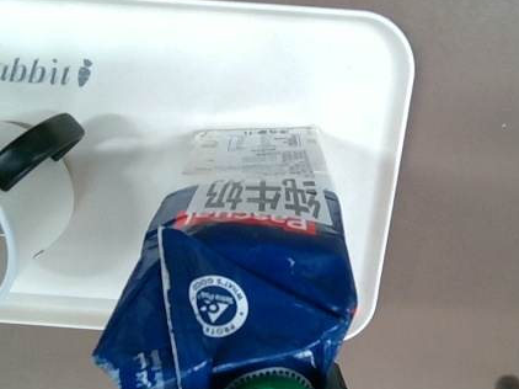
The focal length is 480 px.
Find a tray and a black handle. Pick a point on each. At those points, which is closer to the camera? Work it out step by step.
Tray: at (150, 72), depth ≈ 28.2 cm
Black handle: at (52, 137), depth ≈ 23.8 cm
Comparison: 23.8 < 28.2
Closer: black handle
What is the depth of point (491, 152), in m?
0.300
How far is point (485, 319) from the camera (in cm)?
34.6
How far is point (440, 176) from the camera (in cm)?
30.7
